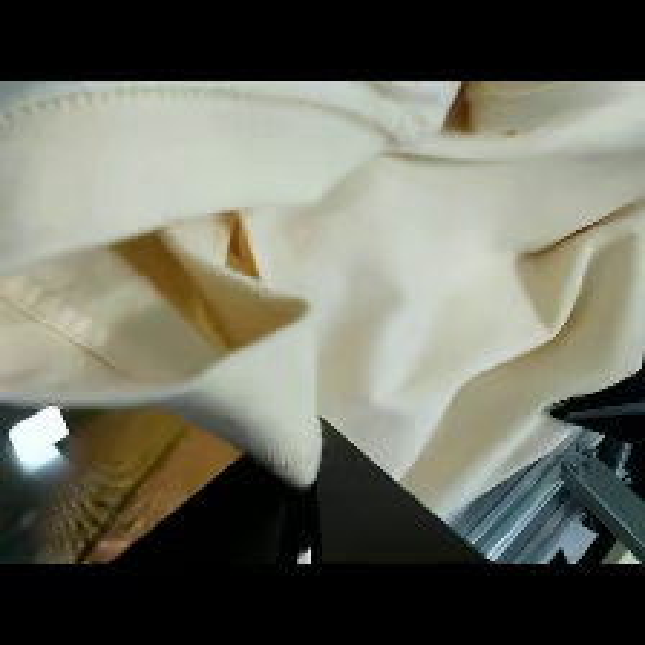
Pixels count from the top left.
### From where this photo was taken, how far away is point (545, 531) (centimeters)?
62 cm

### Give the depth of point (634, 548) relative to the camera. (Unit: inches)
19 in

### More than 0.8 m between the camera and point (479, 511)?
no

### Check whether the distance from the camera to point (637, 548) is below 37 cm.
no

